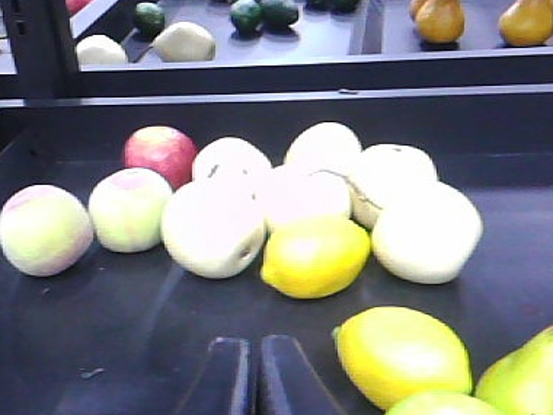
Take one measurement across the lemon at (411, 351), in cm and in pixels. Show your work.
Actual size ≈ 7.6 cm
Edges: (342, 366), (462, 341)
Size in pixels = √((462 - 342)² + (366 - 341)²) = 123 px
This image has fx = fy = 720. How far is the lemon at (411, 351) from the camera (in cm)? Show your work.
Distance from the camera = focal length · actual size / size in pixels = 720 · 7.6 / 123 = 44.5 cm
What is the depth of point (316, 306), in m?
0.573
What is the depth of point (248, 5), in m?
1.256
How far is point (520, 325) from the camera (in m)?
0.533
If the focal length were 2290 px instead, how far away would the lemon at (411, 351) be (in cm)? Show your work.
Distance from the camera = focal length · actual size / size in pixels = 2290 · 7.6 / 123 = 141.5 cm
